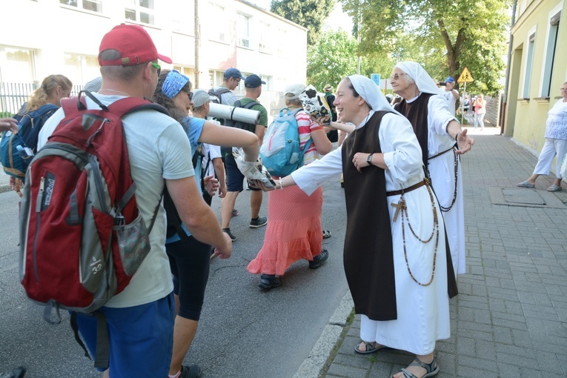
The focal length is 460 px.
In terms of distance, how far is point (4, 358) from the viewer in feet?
10.5

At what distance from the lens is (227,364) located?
10.5ft

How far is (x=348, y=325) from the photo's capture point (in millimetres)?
3580

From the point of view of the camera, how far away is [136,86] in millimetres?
1840

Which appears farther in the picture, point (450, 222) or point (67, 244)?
point (450, 222)

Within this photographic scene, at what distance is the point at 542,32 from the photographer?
13375 mm

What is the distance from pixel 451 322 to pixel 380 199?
4.70ft

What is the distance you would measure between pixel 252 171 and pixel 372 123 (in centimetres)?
80

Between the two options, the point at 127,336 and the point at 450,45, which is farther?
the point at 450,45

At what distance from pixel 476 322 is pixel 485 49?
2387 centimetres

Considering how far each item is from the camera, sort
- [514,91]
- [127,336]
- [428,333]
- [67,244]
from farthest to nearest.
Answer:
1. [514,91]
2. [428,333]
3. [127,336]
4. [67,244]

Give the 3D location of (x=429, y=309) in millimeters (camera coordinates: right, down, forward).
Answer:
(861, 710, 2693)

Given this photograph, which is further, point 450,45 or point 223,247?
point 450,45

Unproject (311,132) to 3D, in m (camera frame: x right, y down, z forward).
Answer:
(0.28, -0.55, 4.46)

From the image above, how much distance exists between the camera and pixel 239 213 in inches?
284

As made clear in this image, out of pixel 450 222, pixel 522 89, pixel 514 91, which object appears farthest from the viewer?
pixel 514 91

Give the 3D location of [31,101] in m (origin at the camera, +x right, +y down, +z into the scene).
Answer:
(-2.40, -0.84, 4.36)

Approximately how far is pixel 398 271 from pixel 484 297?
172cm

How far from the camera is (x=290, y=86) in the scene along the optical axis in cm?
444

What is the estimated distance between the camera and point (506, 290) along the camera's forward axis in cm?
416

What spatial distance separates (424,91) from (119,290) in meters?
2.97

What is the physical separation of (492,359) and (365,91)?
1.95 metres

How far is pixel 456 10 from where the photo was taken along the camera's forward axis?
1862cm
